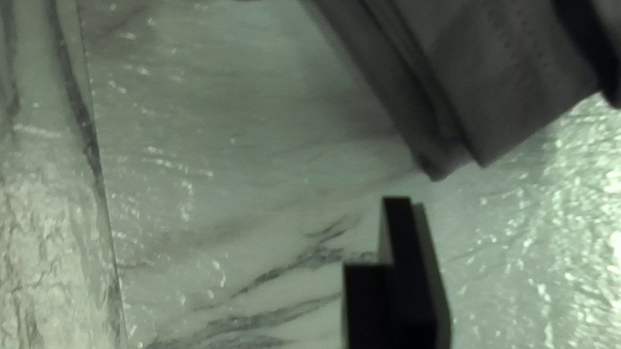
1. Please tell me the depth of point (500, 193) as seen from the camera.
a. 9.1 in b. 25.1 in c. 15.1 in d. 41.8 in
a.
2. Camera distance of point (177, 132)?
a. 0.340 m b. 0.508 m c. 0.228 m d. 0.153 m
c.
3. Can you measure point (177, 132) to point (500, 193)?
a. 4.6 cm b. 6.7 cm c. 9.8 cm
c.
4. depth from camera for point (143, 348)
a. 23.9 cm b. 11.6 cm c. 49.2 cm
a.
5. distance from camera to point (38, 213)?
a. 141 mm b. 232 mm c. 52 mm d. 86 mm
b.
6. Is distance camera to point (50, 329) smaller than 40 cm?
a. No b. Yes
b.
